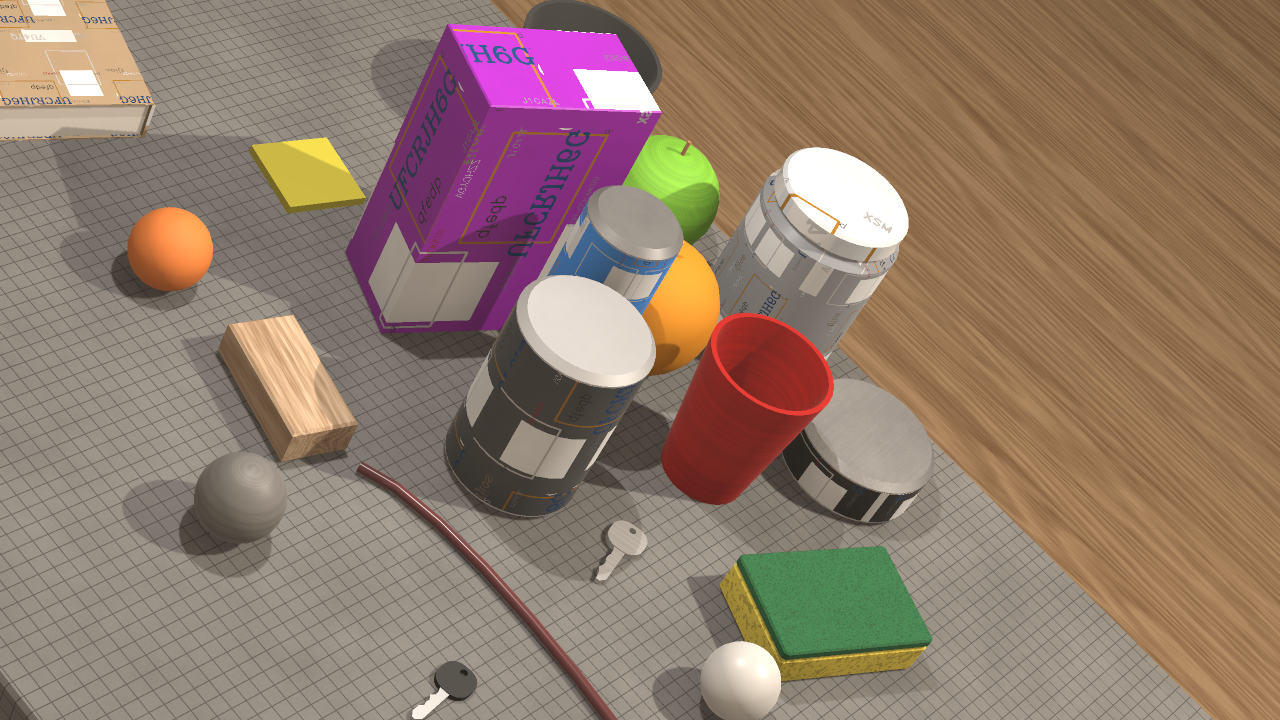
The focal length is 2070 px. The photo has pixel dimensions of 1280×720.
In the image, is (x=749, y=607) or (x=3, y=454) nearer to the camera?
(x=3, y=454)

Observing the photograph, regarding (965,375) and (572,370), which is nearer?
(572,370)

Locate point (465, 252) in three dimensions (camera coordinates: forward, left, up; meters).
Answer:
(1.085, 0.091, 0.056)

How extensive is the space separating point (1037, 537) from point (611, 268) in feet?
5.469

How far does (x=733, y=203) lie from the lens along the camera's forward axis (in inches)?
111.01

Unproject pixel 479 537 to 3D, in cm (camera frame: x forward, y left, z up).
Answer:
(104.1, 8.1, -8.9)

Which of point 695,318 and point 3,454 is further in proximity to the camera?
point 695,318

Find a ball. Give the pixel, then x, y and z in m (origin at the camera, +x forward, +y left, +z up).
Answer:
[240,497], at (0.945, 0.182, -0.063)

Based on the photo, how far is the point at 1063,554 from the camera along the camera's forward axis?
2.600m

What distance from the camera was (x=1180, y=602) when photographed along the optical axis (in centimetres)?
263.1

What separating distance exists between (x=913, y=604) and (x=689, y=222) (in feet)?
0.879

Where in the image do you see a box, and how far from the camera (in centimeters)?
(495,172), 104.5 centimeters

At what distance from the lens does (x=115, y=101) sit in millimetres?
1111

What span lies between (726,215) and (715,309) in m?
1.659

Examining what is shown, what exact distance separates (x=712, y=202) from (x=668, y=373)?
11.2cm

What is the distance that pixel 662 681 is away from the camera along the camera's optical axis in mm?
1026

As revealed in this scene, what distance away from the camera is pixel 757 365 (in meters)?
1.128

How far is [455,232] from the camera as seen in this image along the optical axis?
106.9cm

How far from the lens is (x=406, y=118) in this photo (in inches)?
42.40
